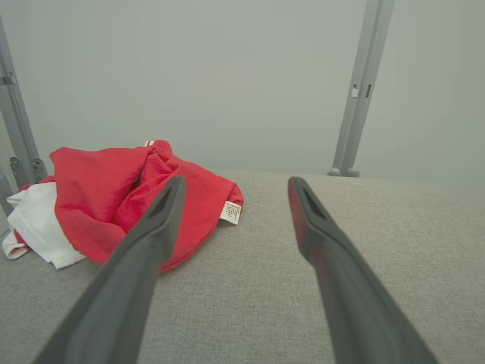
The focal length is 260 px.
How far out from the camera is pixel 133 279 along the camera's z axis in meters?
0.067

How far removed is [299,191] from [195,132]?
0.656 metres

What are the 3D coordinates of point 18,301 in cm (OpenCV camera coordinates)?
(-20.5, 11.0, 22.1)

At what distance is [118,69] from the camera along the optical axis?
624mm

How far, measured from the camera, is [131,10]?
21.78 inches

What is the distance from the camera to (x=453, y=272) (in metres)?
0.274

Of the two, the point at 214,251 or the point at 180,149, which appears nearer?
the point at 214,251

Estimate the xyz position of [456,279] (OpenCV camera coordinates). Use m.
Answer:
(0.216, 0.099, 0.266)

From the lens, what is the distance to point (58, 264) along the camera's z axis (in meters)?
0.256

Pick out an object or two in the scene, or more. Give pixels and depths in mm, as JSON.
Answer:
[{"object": "garment", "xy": [118, 200], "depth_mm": 262}]

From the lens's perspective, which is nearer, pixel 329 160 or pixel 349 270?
pixel 349 270

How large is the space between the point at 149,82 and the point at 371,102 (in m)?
0.579

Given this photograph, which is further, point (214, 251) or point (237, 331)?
point (214, 251)

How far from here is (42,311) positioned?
21.5cm

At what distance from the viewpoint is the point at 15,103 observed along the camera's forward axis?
2.153 ft

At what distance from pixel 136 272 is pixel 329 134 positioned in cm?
72.7

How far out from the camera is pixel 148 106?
2.223 feet

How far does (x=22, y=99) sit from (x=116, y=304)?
878 millimetres
